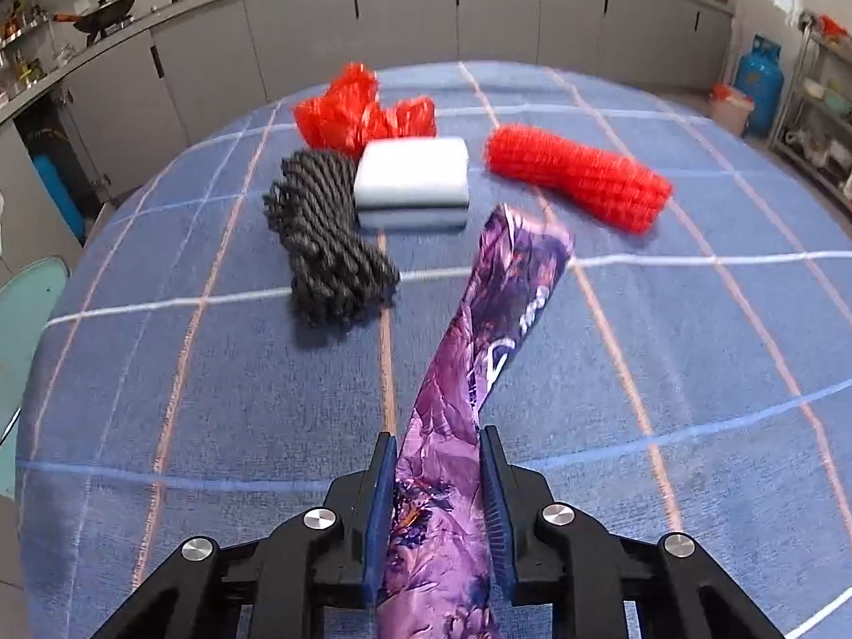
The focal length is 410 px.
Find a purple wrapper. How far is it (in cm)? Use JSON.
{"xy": [471, 409], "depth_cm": 12.4}
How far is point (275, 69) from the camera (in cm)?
128.3
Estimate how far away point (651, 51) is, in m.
1.671
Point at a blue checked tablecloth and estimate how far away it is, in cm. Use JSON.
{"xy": [701, 369], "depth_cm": 14.2}
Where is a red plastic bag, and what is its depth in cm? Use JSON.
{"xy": [359, 112], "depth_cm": 21.6}
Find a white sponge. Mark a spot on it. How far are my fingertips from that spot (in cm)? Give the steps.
Where the fingertips would meet: pixel (434, 451), depth ≈ 12.9 cm
White sponge: pixel (411, 181), depth ≈ 18.5 cm
Ahead = object depth − fingertip depth = 18.5 − 12.9 = 5.6 cm
Right of the fingertips ≈ -1.1 cm
Down from the fingertips ≈ -11.2 cm
Total distance = √(ahead² + right² + down²) = √(5.6² + (-1.1)² + (-11.2)²) = 12.6 cm
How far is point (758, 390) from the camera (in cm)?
13.2
